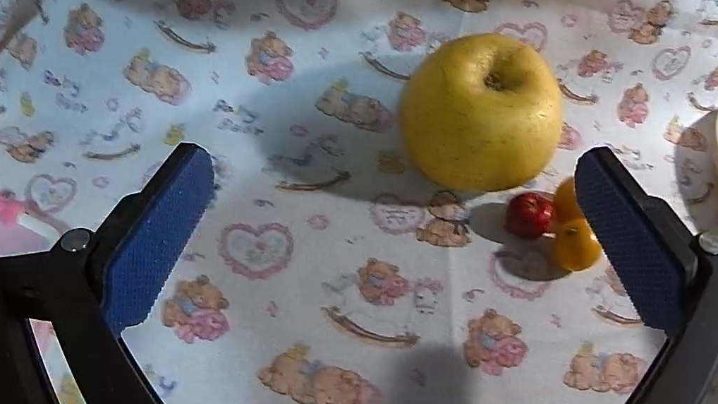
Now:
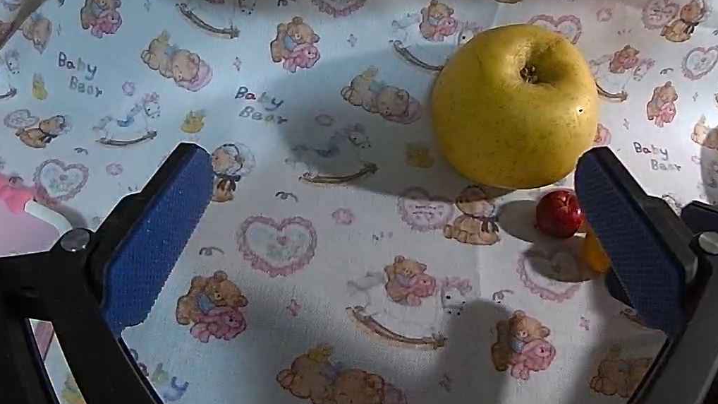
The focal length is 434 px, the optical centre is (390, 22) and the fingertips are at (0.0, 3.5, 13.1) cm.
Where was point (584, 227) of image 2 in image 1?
[557, 228]
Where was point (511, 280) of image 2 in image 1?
[482, 279]
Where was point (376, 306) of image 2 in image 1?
[351, 306]
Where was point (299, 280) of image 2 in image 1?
[277, 282]
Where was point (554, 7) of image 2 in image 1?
[519, 15]
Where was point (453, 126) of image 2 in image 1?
[419, 133]
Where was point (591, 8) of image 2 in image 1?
[556, 15]
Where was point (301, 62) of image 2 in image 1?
[276, 75]
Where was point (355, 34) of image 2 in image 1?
[326, 46]
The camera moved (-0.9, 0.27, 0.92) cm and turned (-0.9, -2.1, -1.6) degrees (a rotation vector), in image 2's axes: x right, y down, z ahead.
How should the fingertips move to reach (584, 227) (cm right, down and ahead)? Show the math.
Match in image 1: (557, 228)
Lens distortion: too large to triangulate
Estimated depth ≈ 19.4 cm
Right of the camera ≈ 10.2 cm
Down from the camera ≈ 10.8 cm
From the fingertips = (right, down, depth) - fingertips = (10.2, 10.8, 19.4) - (0.0, 3.5, 13.1) = (10.2, 7.3, 6.3) cm
Would the fingertips close on that exact spot? no
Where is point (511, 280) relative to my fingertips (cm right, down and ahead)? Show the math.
Match in image 1: (482, 279)
Lens distortion: too large to triangulate
Estimated depth ≈ 17.1 cm
Right of the camera ≈ 5.7 cm
Down from the camera ≈ 12.0 cm
From the fingertips = (right, down, depth) - fingertips = (5.7, 12.0, 17.1) - (0.0, 3.5, 13.1) = (5.7, 8.5, 4.0) cm
Would the fingertips close on that exact spot? no
